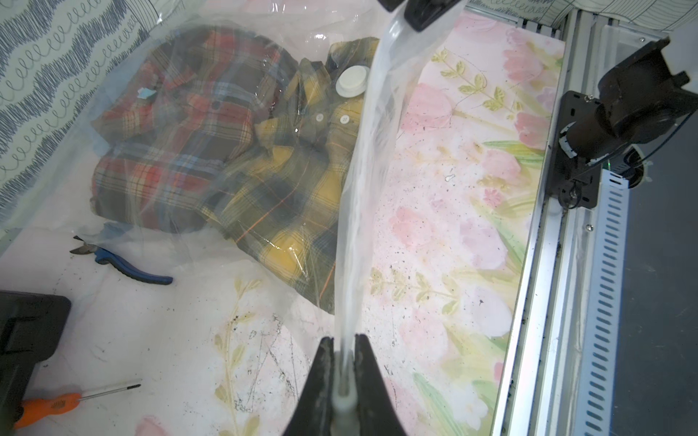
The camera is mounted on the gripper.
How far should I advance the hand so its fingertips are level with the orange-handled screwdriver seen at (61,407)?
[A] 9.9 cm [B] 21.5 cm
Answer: [A]
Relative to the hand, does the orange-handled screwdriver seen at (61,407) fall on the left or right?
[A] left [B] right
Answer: [A]
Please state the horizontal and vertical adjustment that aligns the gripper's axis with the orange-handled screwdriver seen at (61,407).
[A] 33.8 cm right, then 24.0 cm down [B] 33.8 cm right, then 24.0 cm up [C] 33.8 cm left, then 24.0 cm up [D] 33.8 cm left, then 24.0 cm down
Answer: [D]
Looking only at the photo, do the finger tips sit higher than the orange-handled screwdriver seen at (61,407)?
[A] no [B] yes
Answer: [B]
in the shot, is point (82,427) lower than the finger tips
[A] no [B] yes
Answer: [B]
